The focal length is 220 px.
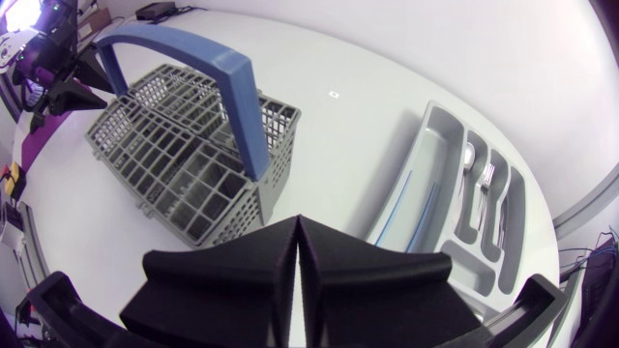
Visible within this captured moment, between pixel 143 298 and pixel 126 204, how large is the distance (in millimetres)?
310

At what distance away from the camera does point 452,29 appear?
373 millimetres

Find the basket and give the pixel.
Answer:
(184, 165)

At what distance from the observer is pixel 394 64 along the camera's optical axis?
0.517 m

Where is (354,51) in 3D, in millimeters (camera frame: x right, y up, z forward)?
(144, 298, 524)

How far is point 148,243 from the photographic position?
22.2cm

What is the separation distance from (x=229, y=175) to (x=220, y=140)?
3.9cm

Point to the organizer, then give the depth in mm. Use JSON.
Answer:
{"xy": [436, 159], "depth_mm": 341}

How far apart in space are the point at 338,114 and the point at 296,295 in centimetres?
29.3

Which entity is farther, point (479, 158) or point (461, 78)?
point (461, 78)

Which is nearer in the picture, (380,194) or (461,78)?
(380,194)

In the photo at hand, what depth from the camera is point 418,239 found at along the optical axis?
0.255 metres

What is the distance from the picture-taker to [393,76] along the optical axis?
1.562 feet

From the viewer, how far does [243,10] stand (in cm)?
63.9

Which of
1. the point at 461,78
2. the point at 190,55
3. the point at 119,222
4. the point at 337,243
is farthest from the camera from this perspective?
the point at 461,78

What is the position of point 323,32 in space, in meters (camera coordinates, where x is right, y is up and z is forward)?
(0.069, 0.397, 0.582)

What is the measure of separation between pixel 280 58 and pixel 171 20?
605 millimetres

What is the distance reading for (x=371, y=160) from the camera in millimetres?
326

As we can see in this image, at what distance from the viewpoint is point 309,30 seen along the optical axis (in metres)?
0.580
